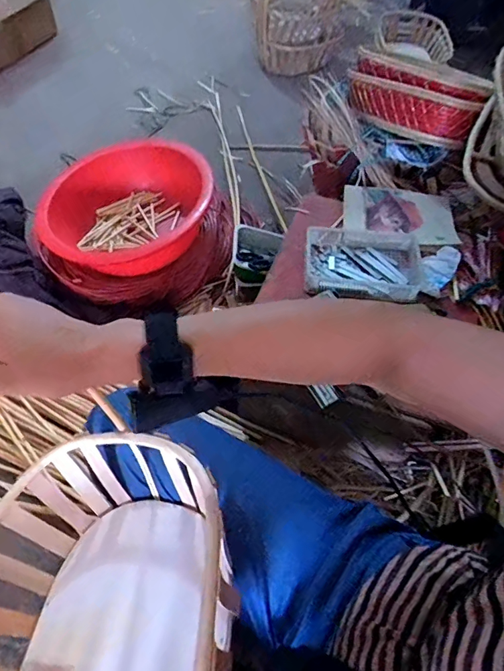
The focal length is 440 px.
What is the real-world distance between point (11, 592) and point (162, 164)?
1048 millimetres

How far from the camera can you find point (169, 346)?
318 millimetres

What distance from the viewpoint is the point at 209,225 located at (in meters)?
1.243

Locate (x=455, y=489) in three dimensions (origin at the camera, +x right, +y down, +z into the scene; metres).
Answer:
(0.356, 0.269, 0.772)

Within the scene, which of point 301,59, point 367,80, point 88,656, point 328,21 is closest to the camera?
point 88,656

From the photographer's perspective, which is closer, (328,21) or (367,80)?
(367,80)

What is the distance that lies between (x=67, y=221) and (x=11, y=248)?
0.512 ft

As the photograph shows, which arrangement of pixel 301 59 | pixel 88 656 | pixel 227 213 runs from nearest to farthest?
pixel 88 656
pixel 227 213
pixel 301 59

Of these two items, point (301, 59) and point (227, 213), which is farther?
point (301, 59)

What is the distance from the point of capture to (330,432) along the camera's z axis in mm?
941

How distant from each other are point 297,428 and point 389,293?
352 millimetres

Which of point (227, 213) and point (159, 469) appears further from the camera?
point (227, 213)

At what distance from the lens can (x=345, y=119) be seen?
1.134 meters

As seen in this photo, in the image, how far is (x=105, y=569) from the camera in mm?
489

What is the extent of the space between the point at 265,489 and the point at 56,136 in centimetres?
174.2

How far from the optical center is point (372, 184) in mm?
1159

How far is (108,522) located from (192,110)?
5.560 feet

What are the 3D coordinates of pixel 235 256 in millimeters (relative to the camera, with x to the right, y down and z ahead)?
(-42, -202, 1121)

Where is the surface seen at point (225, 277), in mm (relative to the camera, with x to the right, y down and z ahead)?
(-72, -159, 1207)

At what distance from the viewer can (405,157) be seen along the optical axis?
119.0cm

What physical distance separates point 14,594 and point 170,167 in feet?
3.401

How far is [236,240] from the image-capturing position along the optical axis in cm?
119.8

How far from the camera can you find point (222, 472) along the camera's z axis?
52.4 cm
